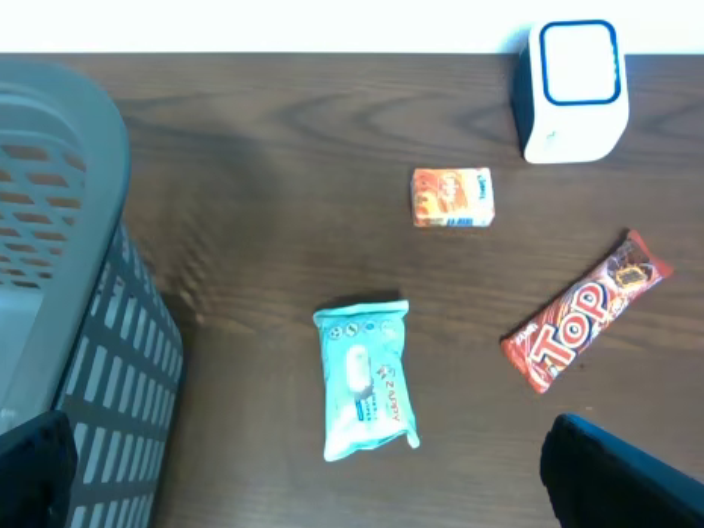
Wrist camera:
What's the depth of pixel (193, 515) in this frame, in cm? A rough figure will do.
Approximately 39 cm.

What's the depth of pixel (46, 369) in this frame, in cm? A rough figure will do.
Approximately 16 cm.

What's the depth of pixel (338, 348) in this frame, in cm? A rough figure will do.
Approximately 42 cm.

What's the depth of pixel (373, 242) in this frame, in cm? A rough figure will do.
Approximately 49 cm.

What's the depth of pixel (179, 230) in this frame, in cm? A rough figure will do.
Approximately 49 cm.

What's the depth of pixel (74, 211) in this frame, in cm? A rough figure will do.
Approximately 30 cm.

